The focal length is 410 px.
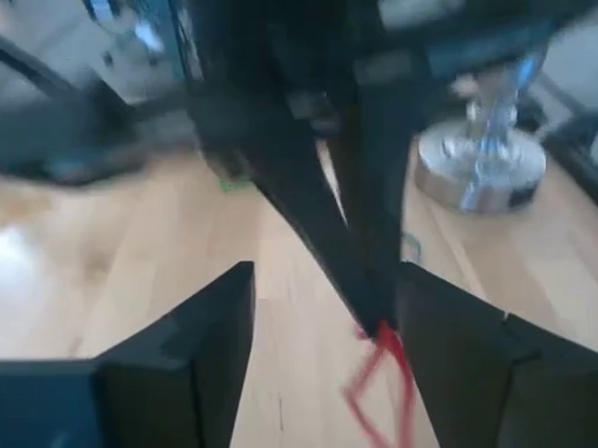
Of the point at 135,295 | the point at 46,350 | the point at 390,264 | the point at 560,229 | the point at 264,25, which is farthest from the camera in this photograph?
the point at 560,229

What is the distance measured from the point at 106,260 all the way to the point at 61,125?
0.32 meters

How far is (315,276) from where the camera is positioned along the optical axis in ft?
1.18

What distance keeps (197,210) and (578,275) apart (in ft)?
1.19

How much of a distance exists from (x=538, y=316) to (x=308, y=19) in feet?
1.01

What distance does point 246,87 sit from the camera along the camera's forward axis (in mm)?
111

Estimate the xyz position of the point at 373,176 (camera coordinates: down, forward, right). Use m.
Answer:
(-0.014, 0.121, 0.022)

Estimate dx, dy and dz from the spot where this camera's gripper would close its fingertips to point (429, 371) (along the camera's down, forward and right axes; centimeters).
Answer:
(1.4, -2.2, 2.1)

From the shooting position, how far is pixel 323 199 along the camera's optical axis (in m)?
0.12

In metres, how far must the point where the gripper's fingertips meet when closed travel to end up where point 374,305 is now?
0.03

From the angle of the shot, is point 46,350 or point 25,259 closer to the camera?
point 46,350

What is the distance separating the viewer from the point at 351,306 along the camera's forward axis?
5.02 inches

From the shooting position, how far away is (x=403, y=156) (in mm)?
122

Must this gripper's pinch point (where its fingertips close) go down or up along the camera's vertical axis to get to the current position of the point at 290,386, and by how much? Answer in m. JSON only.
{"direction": "down", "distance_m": 0.097}

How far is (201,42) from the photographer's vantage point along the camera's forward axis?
0.11 meters

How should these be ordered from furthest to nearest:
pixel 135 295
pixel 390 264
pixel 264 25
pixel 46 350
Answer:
pixel 135 295 → pixel 46 350 → pixel 390 264 → pixel 264 25

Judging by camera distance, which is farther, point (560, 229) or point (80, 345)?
point (560, 229)

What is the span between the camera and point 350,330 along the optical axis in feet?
1.05

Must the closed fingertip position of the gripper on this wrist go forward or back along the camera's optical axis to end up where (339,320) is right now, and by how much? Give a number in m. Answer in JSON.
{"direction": "forward", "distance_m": 0.217}

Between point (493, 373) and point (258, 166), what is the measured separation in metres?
0.08

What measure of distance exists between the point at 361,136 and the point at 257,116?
3.1 centimetres

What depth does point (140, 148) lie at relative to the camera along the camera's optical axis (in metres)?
0.12

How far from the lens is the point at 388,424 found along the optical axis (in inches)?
10.43

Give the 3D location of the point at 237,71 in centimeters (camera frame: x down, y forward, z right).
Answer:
(-4.1, 10.9, -1.7)

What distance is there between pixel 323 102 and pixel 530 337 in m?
0.08

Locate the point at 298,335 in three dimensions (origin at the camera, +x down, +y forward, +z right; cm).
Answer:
(8.7, 31.7, -0.1)

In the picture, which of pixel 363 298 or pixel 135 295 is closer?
pixel 363 298
